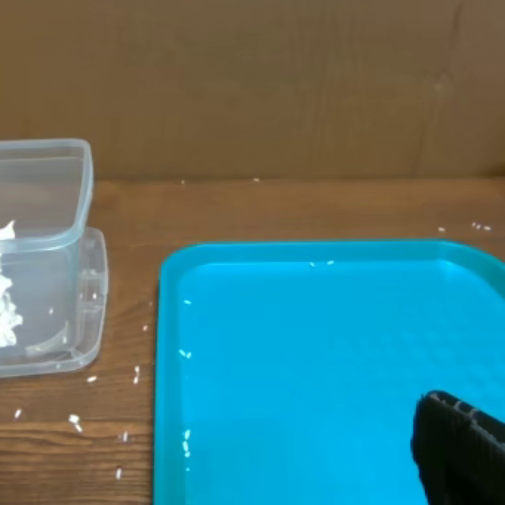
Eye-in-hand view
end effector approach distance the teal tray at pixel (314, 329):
23.1 centimetres
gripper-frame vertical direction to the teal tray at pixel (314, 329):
Down
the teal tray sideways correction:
Right by 9.8 centimetres
